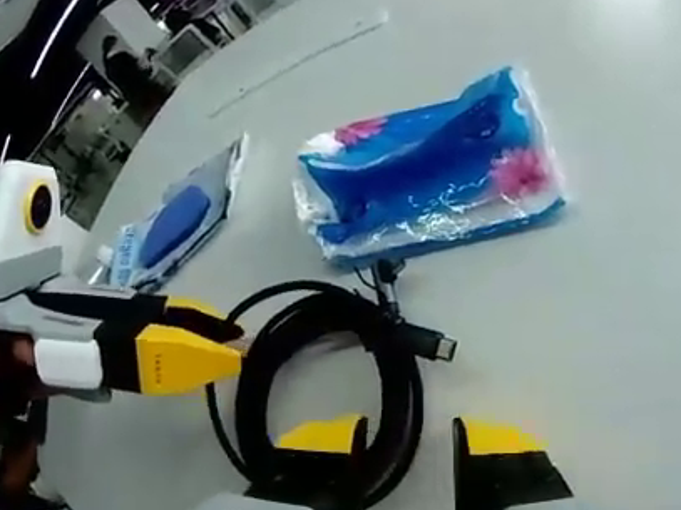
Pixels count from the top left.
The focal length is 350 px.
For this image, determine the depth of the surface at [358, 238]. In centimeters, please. 18.9
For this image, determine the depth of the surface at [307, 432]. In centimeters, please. 9.1
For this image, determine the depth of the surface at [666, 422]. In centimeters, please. 7.3
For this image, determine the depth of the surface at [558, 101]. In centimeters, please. 17.2
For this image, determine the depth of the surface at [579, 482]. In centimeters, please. 8.3
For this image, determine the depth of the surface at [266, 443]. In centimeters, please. 15.9
